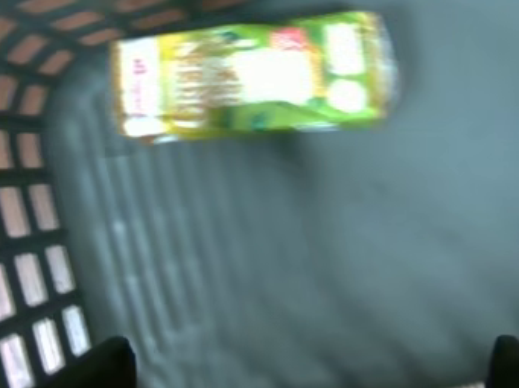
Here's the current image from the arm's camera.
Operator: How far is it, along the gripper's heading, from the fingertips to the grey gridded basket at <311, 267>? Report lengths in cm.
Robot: 16.5 cm
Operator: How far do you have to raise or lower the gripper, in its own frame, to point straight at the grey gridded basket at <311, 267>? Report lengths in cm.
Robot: down 9.2 cm
